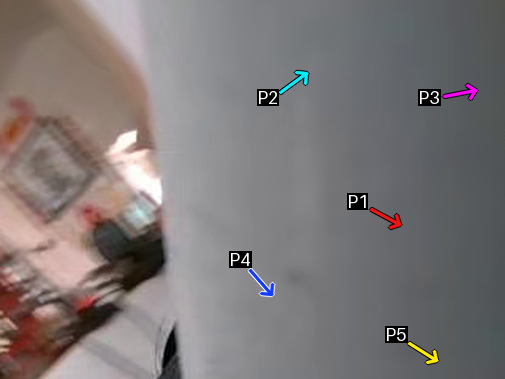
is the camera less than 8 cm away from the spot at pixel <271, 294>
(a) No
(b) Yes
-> b
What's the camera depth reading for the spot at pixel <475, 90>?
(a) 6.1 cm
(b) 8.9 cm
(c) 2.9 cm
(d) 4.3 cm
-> d
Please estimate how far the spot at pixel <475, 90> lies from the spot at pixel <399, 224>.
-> 1.1 cm
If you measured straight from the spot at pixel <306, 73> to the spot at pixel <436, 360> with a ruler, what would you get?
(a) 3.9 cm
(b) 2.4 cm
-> b
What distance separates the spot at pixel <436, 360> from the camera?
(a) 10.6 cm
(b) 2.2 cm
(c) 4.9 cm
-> c
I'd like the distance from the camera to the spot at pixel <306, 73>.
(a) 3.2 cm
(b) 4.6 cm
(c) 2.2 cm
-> b
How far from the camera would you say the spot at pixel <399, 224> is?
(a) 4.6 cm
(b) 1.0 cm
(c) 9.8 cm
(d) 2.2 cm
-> a
